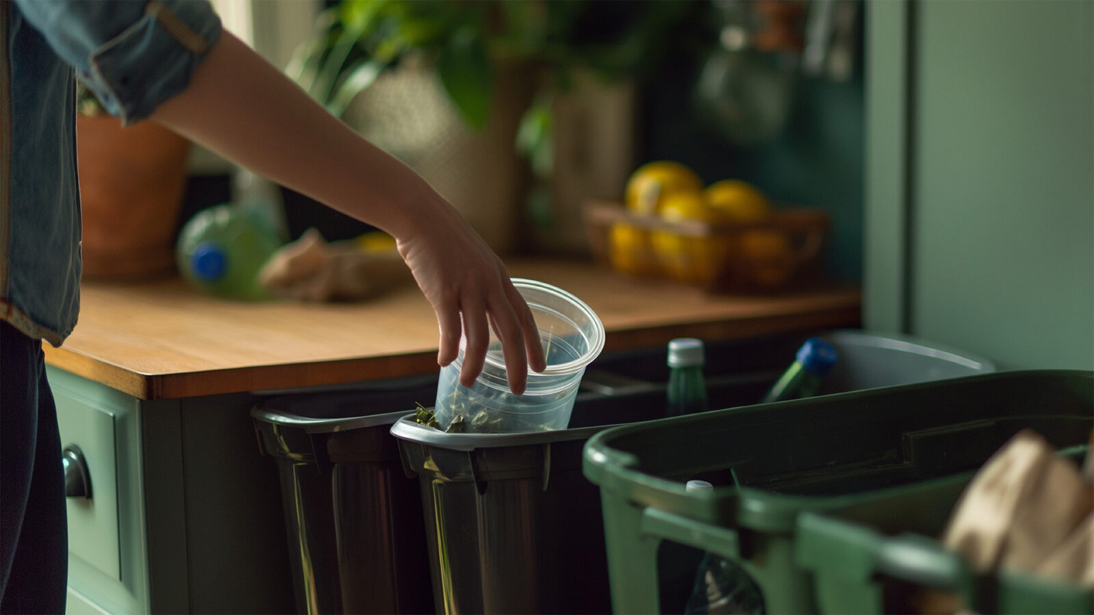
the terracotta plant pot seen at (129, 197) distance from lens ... 1.93 meters
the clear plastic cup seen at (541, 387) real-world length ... 0.14 meters
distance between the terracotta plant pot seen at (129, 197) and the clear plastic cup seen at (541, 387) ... 0.88 meters
